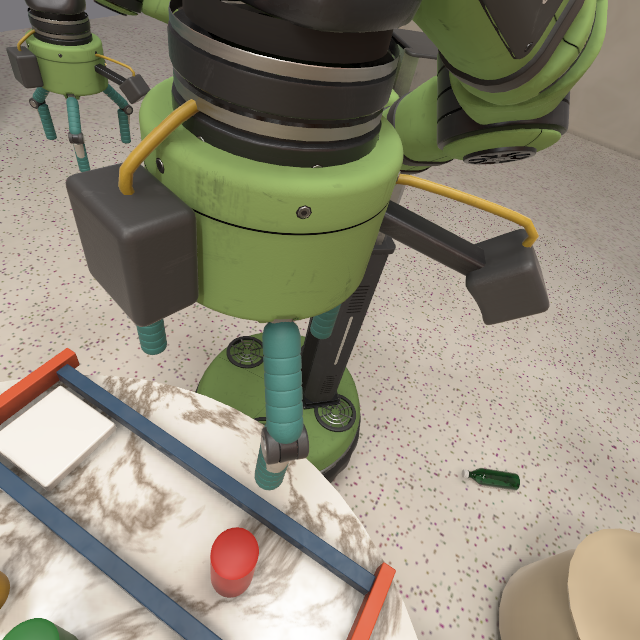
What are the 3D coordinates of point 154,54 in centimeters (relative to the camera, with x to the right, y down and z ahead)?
(-143.3, -230.0, 373.0)

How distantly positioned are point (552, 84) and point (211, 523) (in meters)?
0.630

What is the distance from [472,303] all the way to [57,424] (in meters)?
2.008

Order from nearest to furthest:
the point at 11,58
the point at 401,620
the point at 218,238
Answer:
the point at 218,238 < the point at 11,58 < the point at 401,620

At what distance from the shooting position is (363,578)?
0.577 meters

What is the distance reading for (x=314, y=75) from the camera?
10.0cm

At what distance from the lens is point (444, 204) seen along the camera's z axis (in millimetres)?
2892

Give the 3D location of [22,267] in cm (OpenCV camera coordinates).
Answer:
(-128.3, -22.6, 185.7)

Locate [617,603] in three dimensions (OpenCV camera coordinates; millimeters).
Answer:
(695, 663, 1006)

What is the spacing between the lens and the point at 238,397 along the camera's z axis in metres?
1.349

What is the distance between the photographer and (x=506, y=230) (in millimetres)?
2811

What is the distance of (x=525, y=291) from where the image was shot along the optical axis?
147mm

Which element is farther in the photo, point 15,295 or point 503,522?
point 15,295

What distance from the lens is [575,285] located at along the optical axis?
253.0 cm

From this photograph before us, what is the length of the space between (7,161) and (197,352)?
1.676 meters

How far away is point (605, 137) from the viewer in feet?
13.752

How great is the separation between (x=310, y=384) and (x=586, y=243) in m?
2.506

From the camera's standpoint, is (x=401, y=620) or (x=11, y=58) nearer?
(x=11, y=58)

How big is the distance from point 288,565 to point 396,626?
0.161m

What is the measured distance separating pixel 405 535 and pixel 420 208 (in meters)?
2.035

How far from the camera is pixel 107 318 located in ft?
5.767

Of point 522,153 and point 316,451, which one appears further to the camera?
point 316,451

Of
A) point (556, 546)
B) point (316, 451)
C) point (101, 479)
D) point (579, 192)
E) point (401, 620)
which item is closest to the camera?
point (401, 620)
